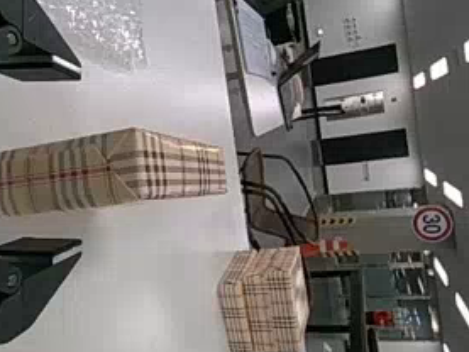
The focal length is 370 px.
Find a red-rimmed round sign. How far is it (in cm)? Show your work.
Position in the image: (432, 219)
Endpoints: (413, 223), (452, 223)
Size in the image = 452 - 413 = 39 px
Real size: about 43.4 cm
Distance from the camera = focal length * real size / size in the image = 370 * 43.4 / 39 = 411.7 cm
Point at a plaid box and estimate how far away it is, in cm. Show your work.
Position in the image: (127, 165)
Endpoints: (85, 137), (93, 208)
Size in the image = sqrt((93 - 85)^2 + (208 - 137)^2) = 71 px
Real size: about 3.0 cm
Distance from the camera = focal length * real size / size in the image = 370 * 3.0 / 71 = 15.6 cm
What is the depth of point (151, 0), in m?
0.400
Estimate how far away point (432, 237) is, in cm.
437.1
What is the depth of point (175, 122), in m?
0.416
